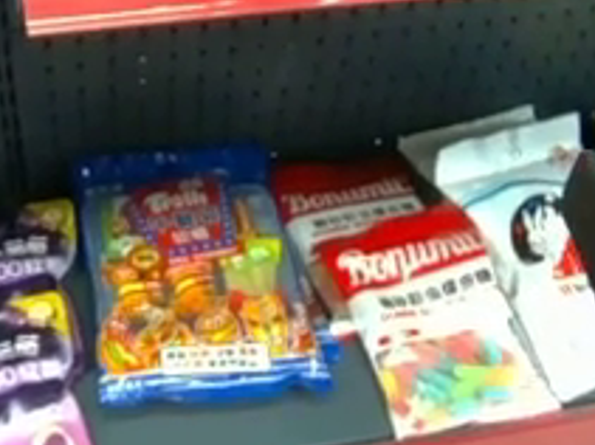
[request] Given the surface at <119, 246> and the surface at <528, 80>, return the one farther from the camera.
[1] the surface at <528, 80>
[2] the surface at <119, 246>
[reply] [1]
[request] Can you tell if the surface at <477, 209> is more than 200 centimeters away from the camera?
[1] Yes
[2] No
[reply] [2]
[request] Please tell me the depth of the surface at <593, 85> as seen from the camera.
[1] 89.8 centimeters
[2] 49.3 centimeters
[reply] [1]
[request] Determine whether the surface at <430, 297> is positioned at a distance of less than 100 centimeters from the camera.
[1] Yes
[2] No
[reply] [1]
